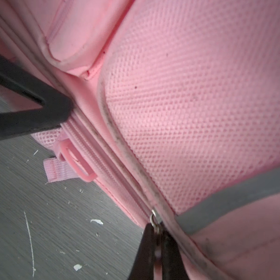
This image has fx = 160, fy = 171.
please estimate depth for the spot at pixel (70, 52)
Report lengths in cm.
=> 9.8 cm
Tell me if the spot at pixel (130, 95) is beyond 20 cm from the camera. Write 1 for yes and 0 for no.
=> 0
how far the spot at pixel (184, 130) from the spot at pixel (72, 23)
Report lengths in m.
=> 0.085 m
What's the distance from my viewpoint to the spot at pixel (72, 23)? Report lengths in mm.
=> 94 mm
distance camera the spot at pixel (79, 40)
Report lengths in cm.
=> 9.3 cm
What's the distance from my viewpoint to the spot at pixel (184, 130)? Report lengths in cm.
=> 6.6 cm
